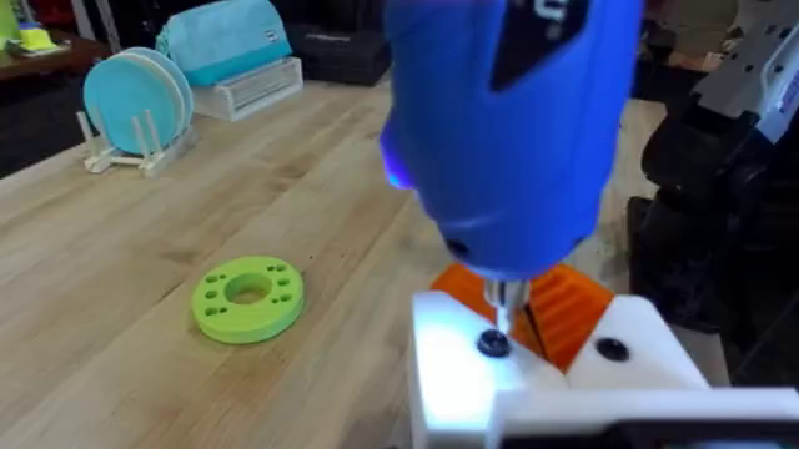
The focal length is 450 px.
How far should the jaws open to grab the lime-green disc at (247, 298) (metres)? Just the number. 0.089
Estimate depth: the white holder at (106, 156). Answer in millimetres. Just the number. 573
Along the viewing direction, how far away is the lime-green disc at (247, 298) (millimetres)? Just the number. 395
